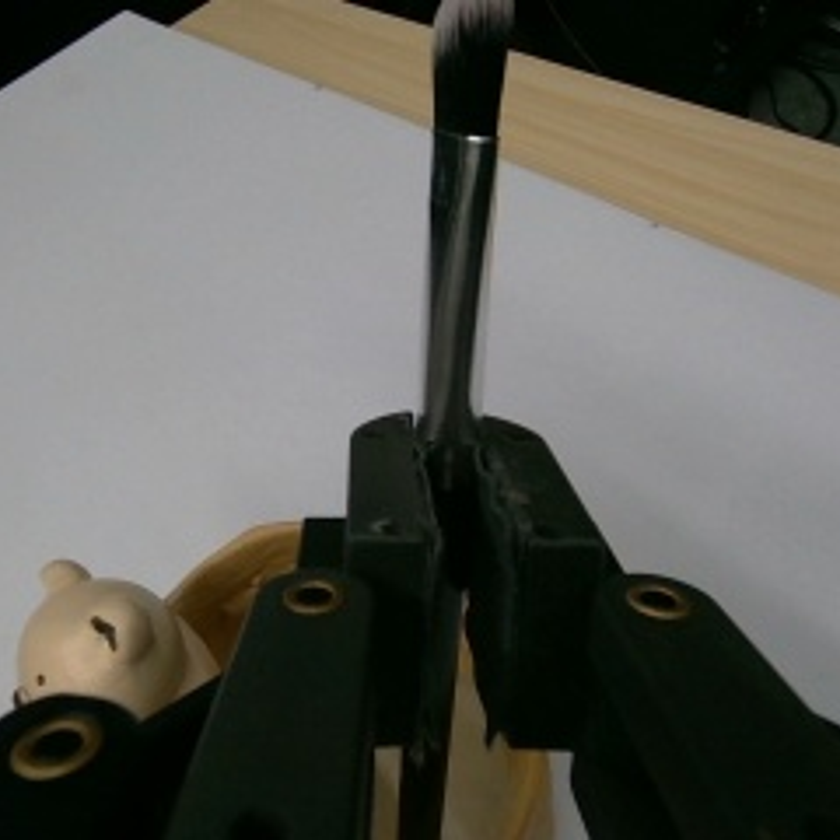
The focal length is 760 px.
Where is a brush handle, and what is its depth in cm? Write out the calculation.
Position in the image: (463, 155)
Edge pixels: (443, 446), (466, 139)
Size in pixels = sqrt((466 - 443)**2 + (446 - 139)**2) = 308 px
True size ~ 3.6 cm
Distance from the camera = focal length * true size / size in pixels = 760 * 3.6 / 308 = 8.9 cm
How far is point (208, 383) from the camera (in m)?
0.286
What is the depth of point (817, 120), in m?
1.332
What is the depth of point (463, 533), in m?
0.093
